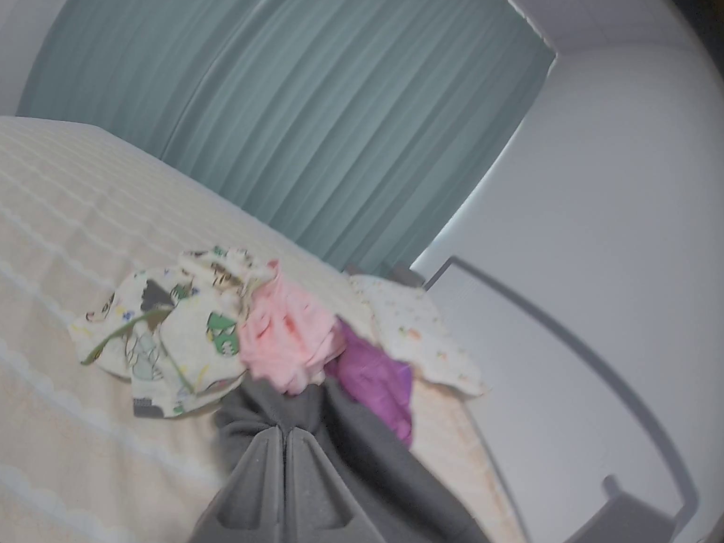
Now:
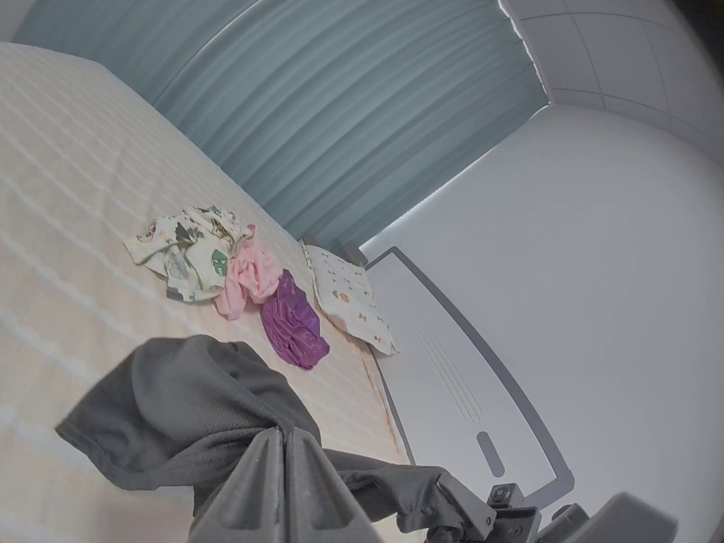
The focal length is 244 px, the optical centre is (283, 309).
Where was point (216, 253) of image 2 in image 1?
[214, 318]
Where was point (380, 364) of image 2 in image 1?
[471, 409]
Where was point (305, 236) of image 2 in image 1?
[348, 266]
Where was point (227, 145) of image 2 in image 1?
[245, 183]
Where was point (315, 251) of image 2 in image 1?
[364, 281]
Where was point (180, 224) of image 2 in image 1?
[153, 283]
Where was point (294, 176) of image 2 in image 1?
[323, 201]
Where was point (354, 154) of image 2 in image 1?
[382, 164]
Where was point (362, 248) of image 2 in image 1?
[414, 267]
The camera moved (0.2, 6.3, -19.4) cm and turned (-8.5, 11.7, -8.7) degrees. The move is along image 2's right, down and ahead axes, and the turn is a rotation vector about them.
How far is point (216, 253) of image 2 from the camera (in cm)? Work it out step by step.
In image 1: (214, 318)
Lens distortion: small
Without the rotation = (214, 318) rotated by (8.5, -11.7, 8.7) degrees = (157, 265)
Parallax in x = 157 - 216 = -59 px
Pixels from centre = 157 - 283 = -126 px
Depth = (focal length * move right - pixels from centre * move ahead) / parallax = (244 * 0.2 - (-126) * (-19.4)) / (-59) = (48.8 - 2444.4) / (-59) = -2395.6 / (-59) = 40.6 cm
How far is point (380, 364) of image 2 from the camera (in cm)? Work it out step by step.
In image 1: (471, 409)
Lens distortion: too large to triangulate
Depth ~ 103.7 cm
